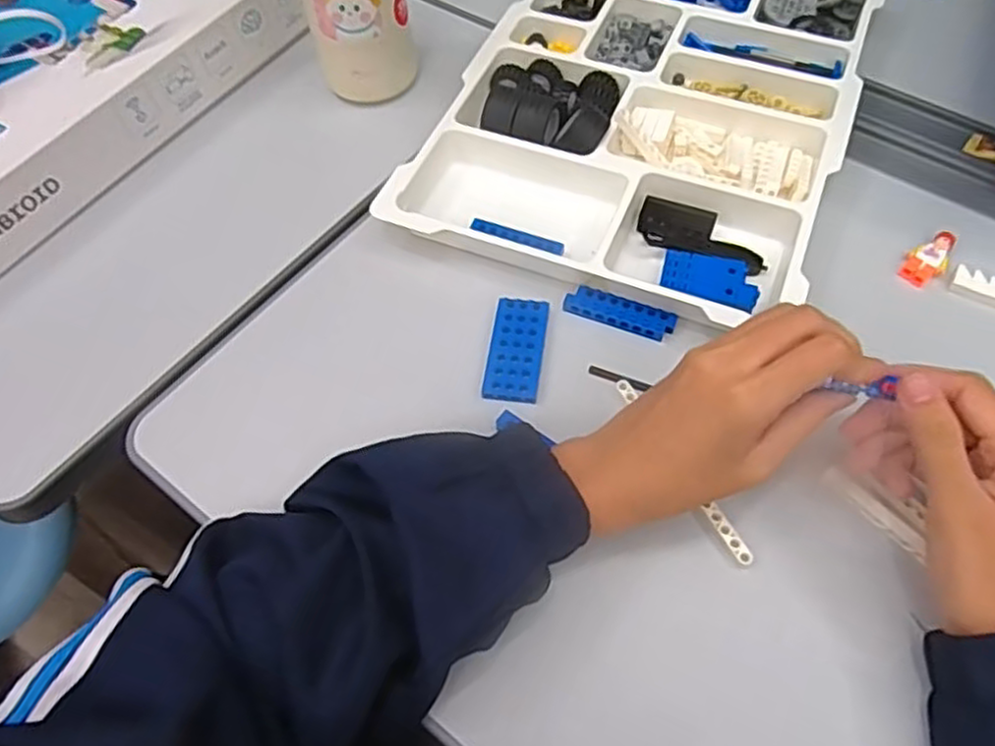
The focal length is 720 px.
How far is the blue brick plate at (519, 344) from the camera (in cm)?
42.9
